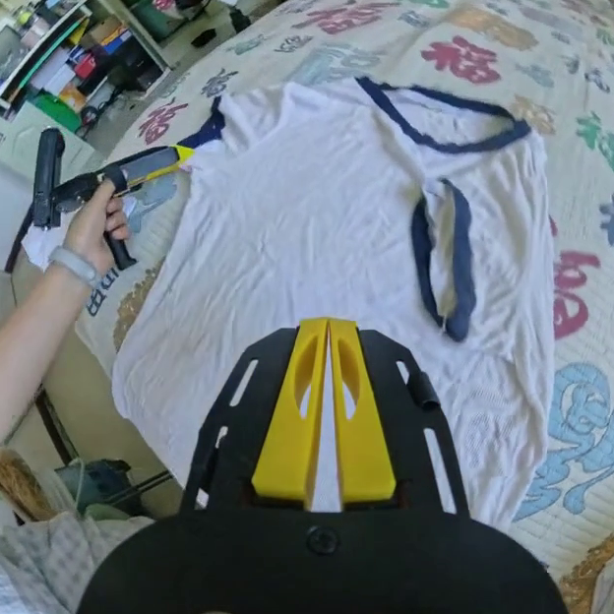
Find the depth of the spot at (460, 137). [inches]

The depth is 11.2in.

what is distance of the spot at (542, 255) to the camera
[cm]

22.8cm, roughly.

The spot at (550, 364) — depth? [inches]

About 8.1in from the camera.

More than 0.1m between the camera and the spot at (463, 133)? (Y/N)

Y

